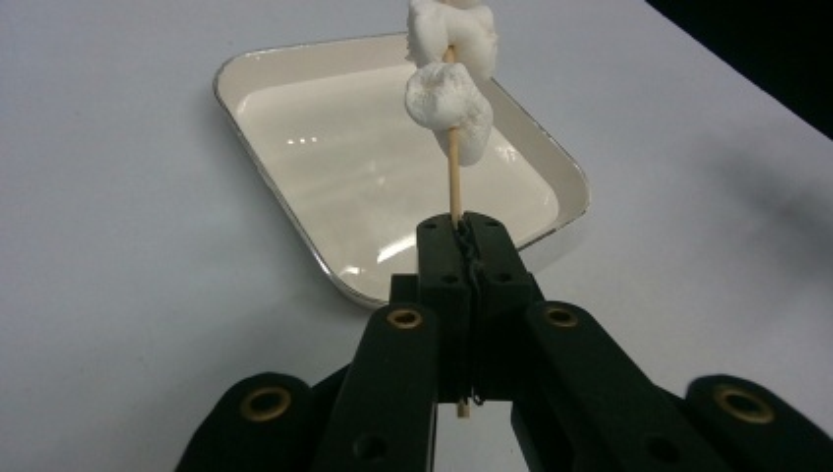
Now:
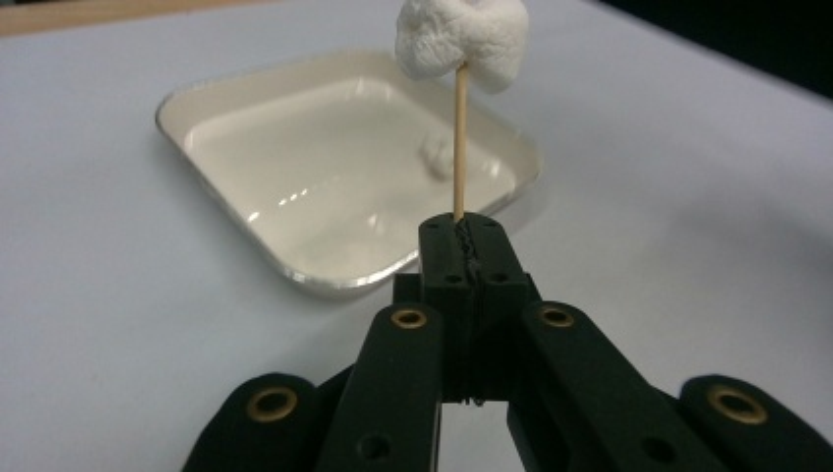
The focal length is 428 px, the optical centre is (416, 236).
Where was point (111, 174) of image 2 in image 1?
[160, 135]
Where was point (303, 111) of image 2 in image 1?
[358, 94]
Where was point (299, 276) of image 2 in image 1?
[350, 288]
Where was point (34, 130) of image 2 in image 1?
[83, 72]
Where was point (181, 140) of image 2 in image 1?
[234, 111]
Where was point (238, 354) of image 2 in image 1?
[280, 356]
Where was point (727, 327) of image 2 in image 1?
hidden
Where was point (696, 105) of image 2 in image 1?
[739, 150]
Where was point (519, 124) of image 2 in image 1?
[568, 145]
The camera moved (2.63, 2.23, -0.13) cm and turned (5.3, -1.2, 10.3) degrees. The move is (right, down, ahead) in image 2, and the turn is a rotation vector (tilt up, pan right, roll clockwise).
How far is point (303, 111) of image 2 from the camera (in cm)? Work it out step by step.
Match in image 1: (358, 94)
Lens distortion: small
Without the rotation = (358, 94) rotated by (-5.3, 1.2, -10.3) degrees = (348, 148)
Disparity in x = 348 − 303 = 45 px
Pixels from centre = 348 − 416 = -68 px
Depth = (focal length × move right − pixels from centre × move ahead) ÷ disparity = (428 × 2.63 − (-68) × (-0.13)) ÷ 45 = (1125.64 − 8.84) ÷ 45 = 1116.8 ÷ 45 = 24.8 cm
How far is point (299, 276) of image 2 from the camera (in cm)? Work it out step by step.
Match in image 1: (350, 288)
Lens distortion: small
Without the rotation = (350, 288) rotated by (-5.3, 1.2, -10.3) degrees = (372, 339)
Disparity in x = 372 − 299 = 73 px
Pixels from centre = 372 − 416 = -44 px
Depth = (focal length × move right − pixels from centre × move ahead) ÷ disparity = (428 × 2.63 − (-44) × (-0.13)) ÷ 73 = (1125.64 − 5.72) ÷ 73 = 1119.92 ÷ 73 = 15.3 cm
